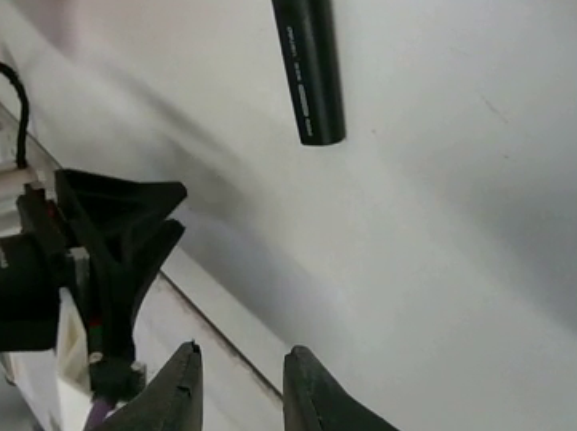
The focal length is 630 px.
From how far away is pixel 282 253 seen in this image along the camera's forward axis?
35.0 centimetres

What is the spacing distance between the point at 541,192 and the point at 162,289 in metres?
0.32

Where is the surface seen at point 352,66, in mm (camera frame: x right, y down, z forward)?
(26, -62, 272)

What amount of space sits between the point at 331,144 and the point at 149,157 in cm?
19.4

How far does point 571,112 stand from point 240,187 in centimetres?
19.7

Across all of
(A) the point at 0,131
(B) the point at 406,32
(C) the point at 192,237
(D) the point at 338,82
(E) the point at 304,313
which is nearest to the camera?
(B) the point at 406,32

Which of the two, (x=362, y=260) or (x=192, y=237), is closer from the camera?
(x=362, y=260)

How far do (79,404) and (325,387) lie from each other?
0.17m

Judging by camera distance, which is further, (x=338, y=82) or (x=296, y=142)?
(x=296, y=142)

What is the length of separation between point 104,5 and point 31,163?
252 millimetres

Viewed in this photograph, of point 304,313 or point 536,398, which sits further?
point 304,313

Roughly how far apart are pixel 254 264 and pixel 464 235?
153 mm

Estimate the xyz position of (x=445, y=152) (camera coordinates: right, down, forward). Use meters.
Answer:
(0.060, -0.024, 0.248)

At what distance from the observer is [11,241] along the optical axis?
30.3cm

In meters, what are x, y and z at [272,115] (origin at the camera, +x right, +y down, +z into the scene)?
(-0.008, -0.050, 0.323)

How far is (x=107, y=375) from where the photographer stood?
246mm

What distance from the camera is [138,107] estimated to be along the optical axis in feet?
1.41

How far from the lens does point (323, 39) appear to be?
0.891ft

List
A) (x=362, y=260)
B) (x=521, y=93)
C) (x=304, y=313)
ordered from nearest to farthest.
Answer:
(x=521, y=93), (x=362, y=260), (x=304, y=313)

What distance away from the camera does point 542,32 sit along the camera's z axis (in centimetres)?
20.7

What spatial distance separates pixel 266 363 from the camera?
399mm

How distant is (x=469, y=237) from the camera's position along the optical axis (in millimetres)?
251

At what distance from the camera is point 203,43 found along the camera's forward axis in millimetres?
350
